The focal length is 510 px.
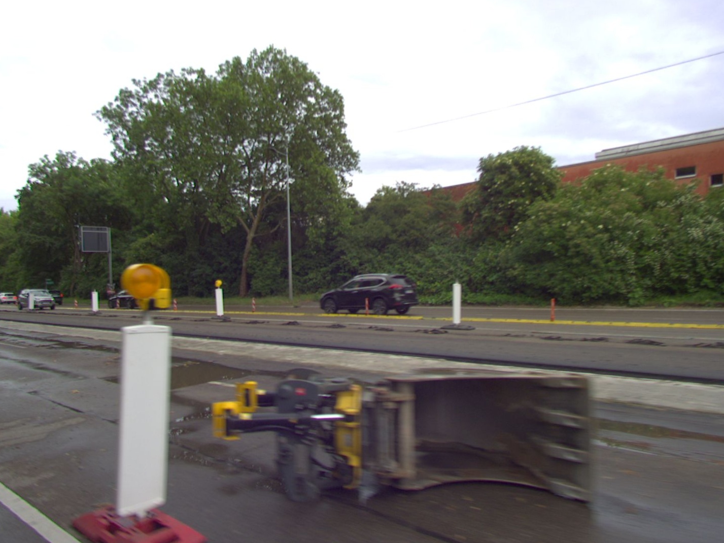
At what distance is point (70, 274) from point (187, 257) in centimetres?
2801

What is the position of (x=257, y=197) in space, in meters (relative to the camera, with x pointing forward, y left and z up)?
(43.89, 9.18, 6.32)

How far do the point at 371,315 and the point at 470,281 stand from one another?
7744 millimetres

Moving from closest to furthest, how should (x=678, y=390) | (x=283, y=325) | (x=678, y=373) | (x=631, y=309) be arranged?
1. (x=678, y=390)
2. (x=678, y=373)
3. (x=283, y=325)
4. (x=631, y=309)

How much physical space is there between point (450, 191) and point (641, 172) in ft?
44.3

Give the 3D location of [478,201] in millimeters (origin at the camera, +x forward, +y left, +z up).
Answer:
(29170, -6467, 3835)

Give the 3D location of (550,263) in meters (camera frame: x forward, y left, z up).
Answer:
(23.11, -8.30, 0.35)

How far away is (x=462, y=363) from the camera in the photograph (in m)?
9.37

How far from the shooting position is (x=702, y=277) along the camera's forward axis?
20.7m

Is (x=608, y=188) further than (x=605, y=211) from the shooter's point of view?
Yes

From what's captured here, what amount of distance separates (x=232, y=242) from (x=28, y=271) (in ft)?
137

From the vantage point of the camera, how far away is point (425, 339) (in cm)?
1210

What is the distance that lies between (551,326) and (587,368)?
25.0 ft

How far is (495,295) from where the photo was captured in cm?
2566

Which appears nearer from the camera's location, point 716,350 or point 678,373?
point 678,373

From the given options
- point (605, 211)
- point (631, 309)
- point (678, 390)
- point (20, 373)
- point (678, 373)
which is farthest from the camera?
point (605, 211)

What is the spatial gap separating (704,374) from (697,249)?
1545 centimetres

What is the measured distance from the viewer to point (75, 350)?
509 inches

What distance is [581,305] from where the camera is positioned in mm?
22516

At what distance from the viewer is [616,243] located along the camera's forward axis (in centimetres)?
2185

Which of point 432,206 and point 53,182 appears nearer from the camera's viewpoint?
point 432,206

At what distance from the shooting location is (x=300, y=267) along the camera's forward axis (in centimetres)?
3474

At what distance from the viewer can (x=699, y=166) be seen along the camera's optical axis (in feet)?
89.6
